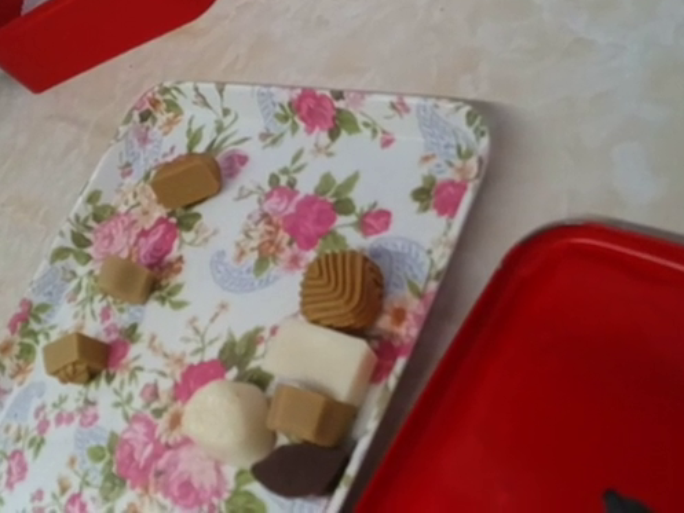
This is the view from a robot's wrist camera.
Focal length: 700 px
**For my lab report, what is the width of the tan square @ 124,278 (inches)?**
Maybe 0.9 inches.

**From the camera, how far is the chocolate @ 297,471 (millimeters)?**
Close to 212 millimeters.

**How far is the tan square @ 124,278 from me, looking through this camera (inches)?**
Around 11.8 inches.

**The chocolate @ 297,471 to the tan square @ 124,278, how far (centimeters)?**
Around 12.3 centimeters.

